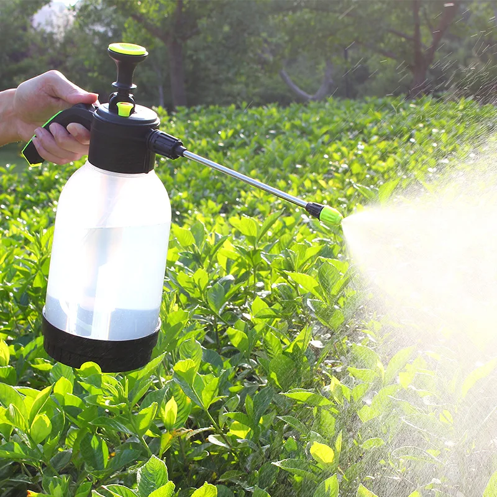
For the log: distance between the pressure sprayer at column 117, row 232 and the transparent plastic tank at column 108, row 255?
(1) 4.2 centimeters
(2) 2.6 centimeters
(2) 2.6 centimeters

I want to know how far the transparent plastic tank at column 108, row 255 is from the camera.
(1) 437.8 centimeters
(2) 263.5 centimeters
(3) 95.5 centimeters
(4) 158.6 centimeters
(3) 95.5 centimeters

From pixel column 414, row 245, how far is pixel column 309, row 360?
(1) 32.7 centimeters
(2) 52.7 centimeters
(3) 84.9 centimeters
(1) 32.7 centimeters

